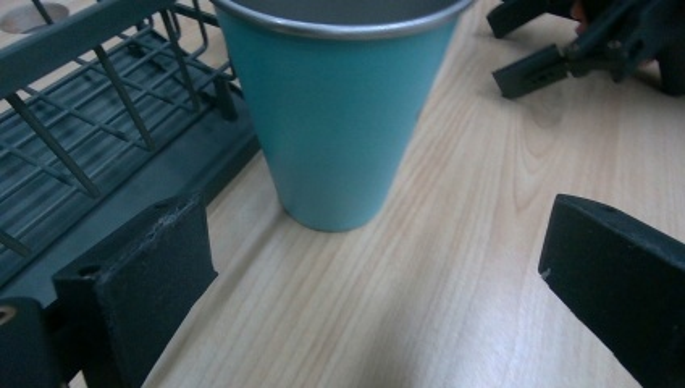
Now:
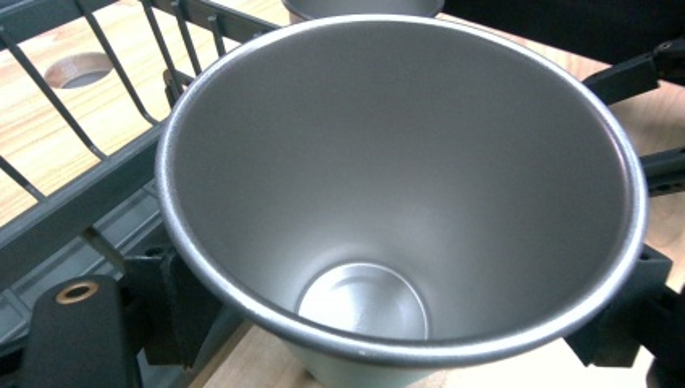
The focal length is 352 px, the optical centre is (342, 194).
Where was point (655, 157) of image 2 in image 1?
[540, 53]
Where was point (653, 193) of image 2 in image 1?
[542, 84]
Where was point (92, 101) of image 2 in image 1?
hidden
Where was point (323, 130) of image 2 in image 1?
out of view
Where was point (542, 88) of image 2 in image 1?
out of view
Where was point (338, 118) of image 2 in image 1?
out of view
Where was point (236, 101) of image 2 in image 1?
out of view
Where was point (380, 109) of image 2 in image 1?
out of view
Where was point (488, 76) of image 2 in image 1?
out of view
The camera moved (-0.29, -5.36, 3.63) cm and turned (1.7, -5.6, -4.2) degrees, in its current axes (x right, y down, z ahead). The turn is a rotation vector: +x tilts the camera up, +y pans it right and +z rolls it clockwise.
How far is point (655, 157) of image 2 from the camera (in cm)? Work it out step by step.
Match in image 1: (540, 53)
Lens distortion: small
Without the rotation = (540, 53) rotated by (-1.7, 5.6, 4.2) degrees = (596, 73)
Disparity in y = 73 - 157 = -84 px
Pixels from centre = 73 - 194 = -121 px
Depth = (focal length × move down - pixels from centre × move ahead) / disparity = (352 × (-5.36) - (-121) × 3.63) / (-84) = (-1886.72 - (-439.23)) / (-84) = -1447.49 / (-84) = 17.2 cm
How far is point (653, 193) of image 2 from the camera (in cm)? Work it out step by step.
Match in image 1: (542, 84)
Lens distortion: small
Without the rotation = (542, 84) rotated by (-1.7, 5.6, 4.2) degrees = (596, 106)
Disparity in y = 106 - 193 = -87 px
Pixels from centre = 106 - 194 = -88 px
Depth = (focal length × move down - pixels from centre × move ahead) / disparity = (352 × (-5.36) - (-88) × 3.63) / (-87) = (-1886.72 - (-319.44)) / (-87) = -1567.28 / (-87) = 18.0 cm
